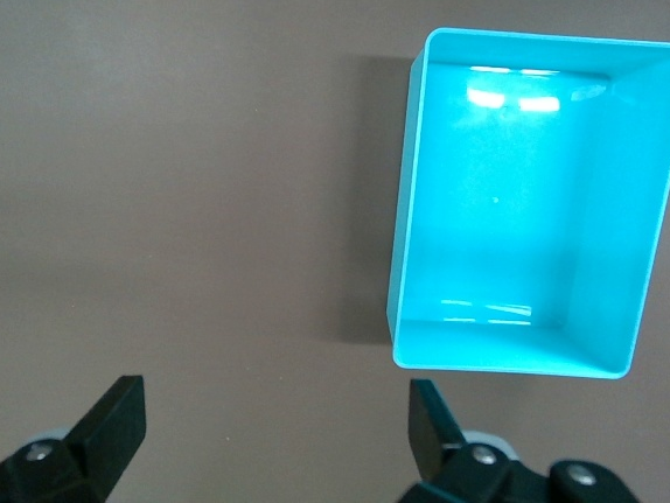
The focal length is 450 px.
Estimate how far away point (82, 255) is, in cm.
52.9
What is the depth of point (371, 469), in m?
0.585
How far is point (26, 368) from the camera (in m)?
0.557
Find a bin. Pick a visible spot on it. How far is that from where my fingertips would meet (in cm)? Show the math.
Where the fingertips would meet: pixel (281, 389), depth ≈ 16.4 cm
Bin: pixel (402, 233), depth ≈ 45.2 cm
Forward = object depth − fingertip depth = 45.2 − 16.4 = 28.8 cm
Right of the fingertips ≈ 10.2 cm
Down from the fingertips ≈ -5.0 cm
Distance = √(forward² + right² + down²) = √(28.8² + 10.2² + (-5.0)²) = 31.0 cm
